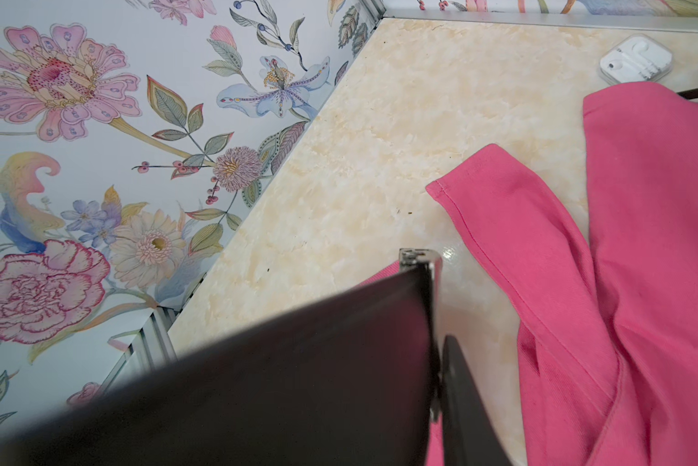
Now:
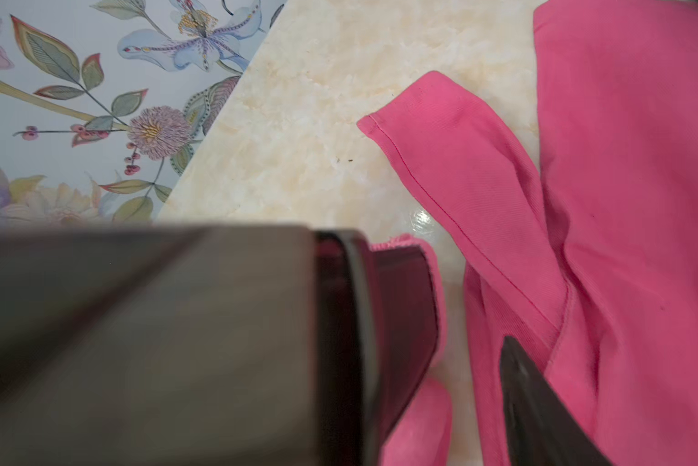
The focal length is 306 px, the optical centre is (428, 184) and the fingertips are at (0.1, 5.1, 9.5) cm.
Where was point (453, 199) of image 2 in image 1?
[510, 265]
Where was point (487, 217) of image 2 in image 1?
[542, 285]
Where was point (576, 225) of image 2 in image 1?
[625, 302]
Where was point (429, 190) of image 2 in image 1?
[488, 254]
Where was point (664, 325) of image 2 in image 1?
out of view
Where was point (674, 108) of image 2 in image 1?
out of view
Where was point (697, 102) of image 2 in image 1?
out of view
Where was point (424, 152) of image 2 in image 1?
[484, 218]
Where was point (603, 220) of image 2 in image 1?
[650, 300]
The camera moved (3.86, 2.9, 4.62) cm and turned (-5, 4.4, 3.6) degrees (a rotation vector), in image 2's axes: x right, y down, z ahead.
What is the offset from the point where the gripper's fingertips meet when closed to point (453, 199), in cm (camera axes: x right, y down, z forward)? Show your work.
Match in image 1: (510, 265)
Lens distortion: small
Without the rotation = (510, 265) rotated by (5, -4.4, -3.6) degrees = (488, 231)
Disparity in x = 488 − 453 = 35 px
Pixels from centre = 488 − 428 = 60 px
Depth = (focal length × move right − pixels from centre × move ahead) / disparity = (306 × 3.86 − 60 × 4.62) / 35 = (1181.16 − 277.2) / 35 = 903.96 / 35 = 25.8 cm
Right of the camera = (x − centre x) × depth / focal length = (453 − 428) × 25.8 / 306 = 2.1 cm
Down from the camera = (y − centre y) × depth / focal length = (199 − 184) × 25.8 / 306 = 1.3 cm
Offset = (right, down, depth) − fingertips = (2.1, 1.3, 25.8) − (0.1, 5.1, 9.5) = (2.0, -3.8, 16.3) cm
Between the fingers? no
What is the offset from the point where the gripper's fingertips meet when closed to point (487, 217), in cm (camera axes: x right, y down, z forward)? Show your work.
Match in image 1: (542, 285)
Lens distortion: small
Without the rotation = (542, 285) rotated by (5, -4.4, -3.6) degrees = (519, 248)
Disparity in x = 519 − 487 = 32 px
Pixels from centre = 519 − 428 = 91 px
Depth = (focal length × move right − pixels from centre × move ahead) / disparity = (306 × 3.86 − 91 × 4.62) / 32 = (1181.16 − 420.42) / 32 = 760.74 / 32 = 23.8 cm
Right of the camera ≈ 4.6 cm
Down from the camera ≈ 2.4 cm
Offset = (right, down, depth) − fingertips = (4.6, 2.4, 23.8) − (0.1, 5.1, 9.5) = (4.5, -2.7, 14.3) cm
Between the fingers? no
